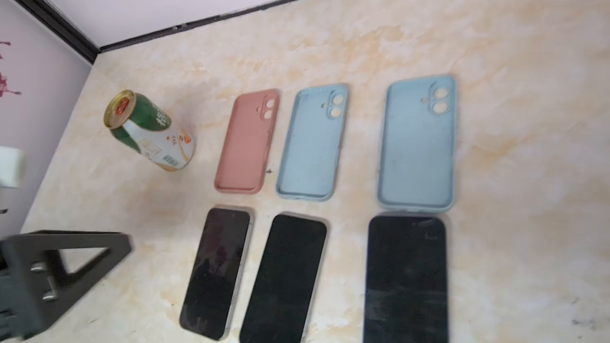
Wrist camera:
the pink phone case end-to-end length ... 6 inches
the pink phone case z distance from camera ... 16 inches
